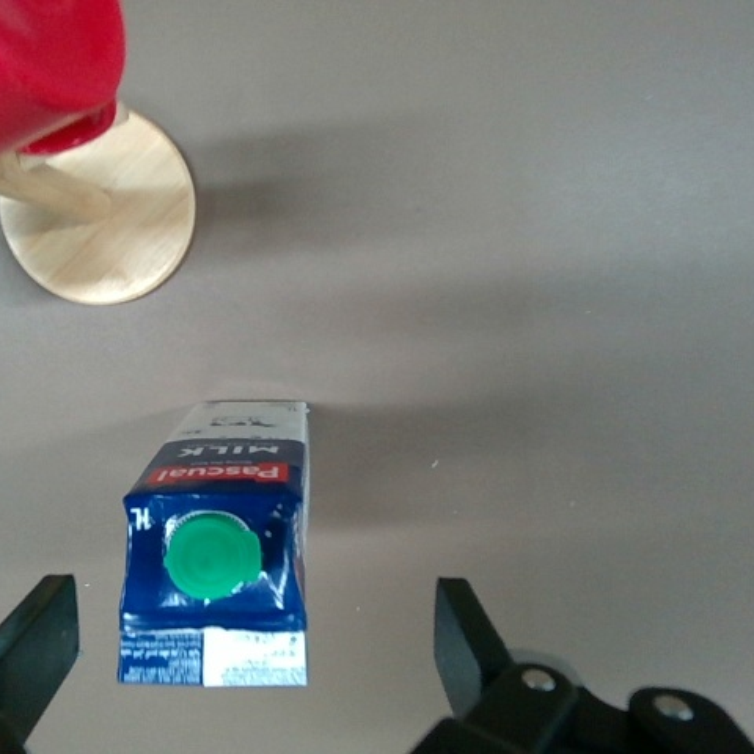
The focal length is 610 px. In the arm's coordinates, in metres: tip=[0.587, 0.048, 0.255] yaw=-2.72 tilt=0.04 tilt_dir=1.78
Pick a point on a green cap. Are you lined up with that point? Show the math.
Green cap: pixel (214, 553)
Going straight down, the gripper lands at: (268, 525)
Gap right in the picture ≈ -0.020 m
Gap up in the picture ≈ -0.008 m
Picture right, in the arm's axes = (cos(yaw), sin(yaw)) = (cos(-2.72), sin(-2.72)) = (-0.912, -0.409)
Picture up, in the arm's axes = (-sin(yaw), cos(yaw)) = (0.409, -0.912)
Move = gap right * picture right + gap up * picture up = -0.020 * (-0.912, -0.409) + (-0.008) * (0.409, -0.912) = (0.015, 0.015) m
Goal = tip + move = (0.587, 0.048) + (0.015, 0.015) = (0.602, 0.063) m
Length of the move = sqrt(0.015^2 + 0.015^2) = 0.021 m
Lined up (within 0.02 m)? 0.021 >= 0.02, so no
